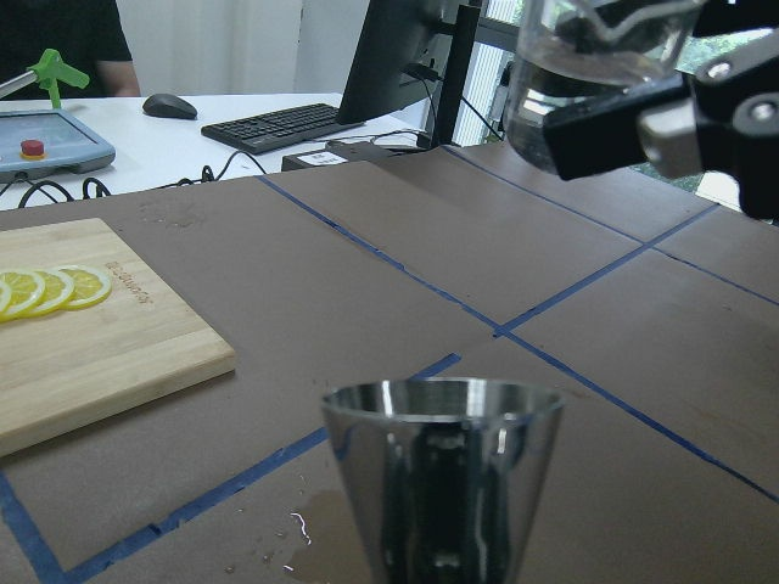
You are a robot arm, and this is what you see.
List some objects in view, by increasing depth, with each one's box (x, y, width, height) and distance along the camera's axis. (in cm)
- metal cup: [323, 378, 239, 206]; 9.5 cm
- wooden cutting board: [0, 219, 235, 237]; 35.9 cm
- lemon slice: [0, 280, 12, 35]; 39.5 cm
- lemon slice: [0, 269, 45, 52]; 40.7 cm
- lemon slice: [22, 269, 53, 49]; 41.9 cm
- lemon slice: [57, 265, 55, 45]; 43.7 cm
- black computer monitor: [337, 0, 143, 146]; 98.4 cm
- black box: [281, 141, 116, 31]; 101.1 cm
- black keyboard: [201, 103, 161, 52]; 118.0 cm
- black computer mouse: [142, 94, 55, 25]; 118.5 cm

